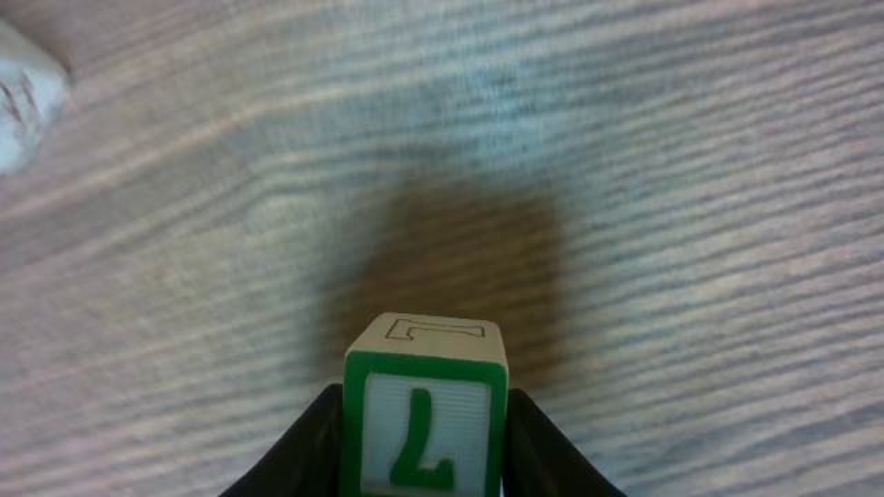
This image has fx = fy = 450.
Operator: distance gripper fingertips→the small cube at (32, 73)? In cm, please. Roughly is fine. Tell me briefly.
Robot: About 12 cm from the small cube at (32, 73).
Operator: Report the depth value at the teal-faced cube at (424, 367). In cm, please. Roughly is fine. Tell me briefly.
Robot: Looks like 7 cm.
Operator: how do i move the hand so it points straight at the teal-faced cube at (424, 367), left/right and up/down
In cm, please. Roughly is fine. Answer in a sentence.
Robot: It needs 0 cm to the left and 2 cm up.
